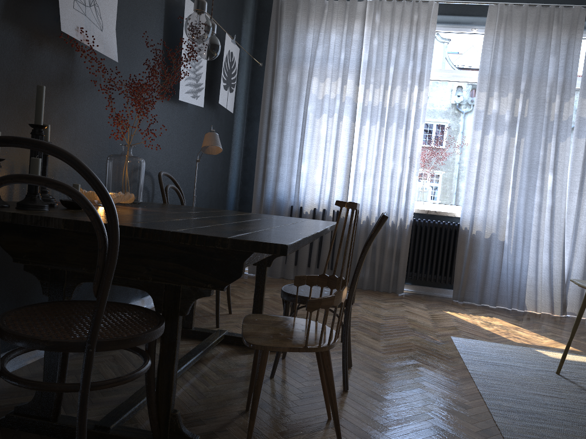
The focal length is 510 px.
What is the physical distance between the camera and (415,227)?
5.04m

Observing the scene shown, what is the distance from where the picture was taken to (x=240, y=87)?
497cm

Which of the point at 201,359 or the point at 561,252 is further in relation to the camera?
the point at 561,252

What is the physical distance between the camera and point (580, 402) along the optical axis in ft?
7.97

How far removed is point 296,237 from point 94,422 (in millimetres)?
902

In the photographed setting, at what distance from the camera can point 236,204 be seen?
5282mm

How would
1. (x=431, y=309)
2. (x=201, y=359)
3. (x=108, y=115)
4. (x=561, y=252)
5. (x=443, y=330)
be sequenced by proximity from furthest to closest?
(x=561, y=252) > (x=431, y=309) > (x=443, y=330) > (x=108, y=115) > (x=201, y=359)

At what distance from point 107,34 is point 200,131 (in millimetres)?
1637

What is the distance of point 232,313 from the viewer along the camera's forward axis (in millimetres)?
3471

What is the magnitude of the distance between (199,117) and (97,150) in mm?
1464

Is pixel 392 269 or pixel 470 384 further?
pixel 392 269

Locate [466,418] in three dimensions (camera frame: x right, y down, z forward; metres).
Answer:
(0.72, 0.80, 2.12)

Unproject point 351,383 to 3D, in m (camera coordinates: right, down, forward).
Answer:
(0.27, 0.73, 2.38)

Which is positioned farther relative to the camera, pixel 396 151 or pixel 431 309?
pixel 396 151

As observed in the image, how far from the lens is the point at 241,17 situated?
4.77 metres

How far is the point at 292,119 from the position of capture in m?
5.01

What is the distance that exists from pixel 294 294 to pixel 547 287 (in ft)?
10.9

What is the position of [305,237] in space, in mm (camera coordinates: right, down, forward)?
(39, 31, 1601)

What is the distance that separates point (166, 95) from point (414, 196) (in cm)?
257

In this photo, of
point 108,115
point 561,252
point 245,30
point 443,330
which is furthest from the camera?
point 245,30

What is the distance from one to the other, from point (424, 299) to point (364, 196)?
1123 millimetres

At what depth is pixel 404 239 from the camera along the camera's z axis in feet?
15.9

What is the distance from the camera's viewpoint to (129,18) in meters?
2.80
